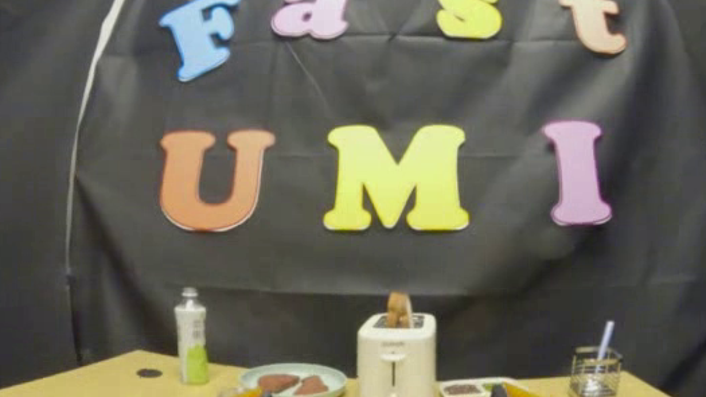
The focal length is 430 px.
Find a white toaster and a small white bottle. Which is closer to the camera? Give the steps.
White toaster: at (398, 350), depth ~ 63.3 cm
Small white bottle: at (190, 312), depth ~ 72.3 cm
Comparison: 63.3 < 72.3
Answer: white toaster
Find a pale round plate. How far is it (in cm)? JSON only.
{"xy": [303, 370], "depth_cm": 82.6}
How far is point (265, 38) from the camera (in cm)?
104.9
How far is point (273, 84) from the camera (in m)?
1.039
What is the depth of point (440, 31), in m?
1.010
